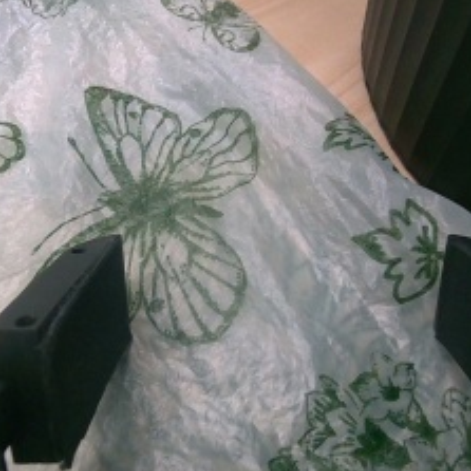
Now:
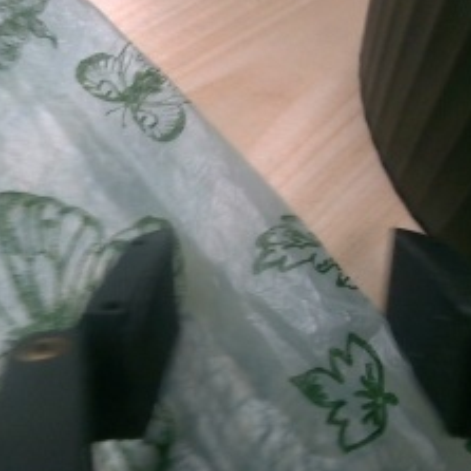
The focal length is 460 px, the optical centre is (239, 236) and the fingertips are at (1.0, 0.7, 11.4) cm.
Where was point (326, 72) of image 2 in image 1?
[331, 45]
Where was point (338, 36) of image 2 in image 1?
[343, 16]
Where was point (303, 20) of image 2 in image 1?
[309, 2]
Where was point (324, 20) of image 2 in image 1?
[329, 2]
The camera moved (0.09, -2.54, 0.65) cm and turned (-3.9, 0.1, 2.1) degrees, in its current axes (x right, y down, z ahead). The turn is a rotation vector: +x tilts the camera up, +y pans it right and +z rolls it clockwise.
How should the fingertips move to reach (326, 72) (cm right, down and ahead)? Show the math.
Match in image 1: (331, 45)
Lens distortion: small
With the camera's turn undone = (331, 45) rotated by (3.9, -0.1, -2.1) degrees = (325, 4)
Shift in y = 4 - 72 = -68 px
Pixels from centre = 4 - 236 = -232 px
Depth = (focal length * move down - pixels from centre * move ahead) / shift = (460 * (-2.54) - (-232) * 0.65) / (-68) = (-1168.4 - (-150.8)) / (-68) = -1017.6 / (-68) = 15.0 cm
Right of the camera = (x - centre x) * depth / focal length = (326 - 239) * 15.0 / 460 = 2.8 cm
Down from the camera = (y - centre y) * depth / focal length = (72 - 236) * 15.0 / 460 = -5.3 cm
Offset = (right, down, depth) - fingertips = (2.8, -5.3, 15.0) - (1.0, 0.7, 11.4) = (1.8, -6.0, 3.6) cm
Would closing now pinch that exact spot? no
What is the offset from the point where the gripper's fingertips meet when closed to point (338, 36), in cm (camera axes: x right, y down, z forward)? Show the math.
Match in image 1: (343, 16)
Lens distortion: small
With the camera's turn undone = (343, 16) rotated by (3.9, -0.1, -2.1) degrees = (337, -28)
Shift in y = -28 - 36 = -64 px
Pixels from centre = -28 - 236 = -264 px
Depth = (focal length * move down - pixels from centre * move ahead) / shift = (460 * (-2.54) - (-264) * 0.65) / (-64) = (-1168.4 - (-171.6)) / (-64) = -996.8 / (-64) = 15.6 cm
Right of the camera = (x - centre x) * depth / focal length = (338 - 239) * 15.6 / 460 = 3.4 cm
Down from the camera = (y - centre y) * depth / focal length = (36 - 236) * 15.6 / 460 = -6.8 cm
Offset = (right, down, depth) - fingertips = (3.4, -6.8, 15.6) - (1.0, 0.7, 11.4) = (2.4, -7.5, 4.2) cm
Would closing now pinch that exact spot? no
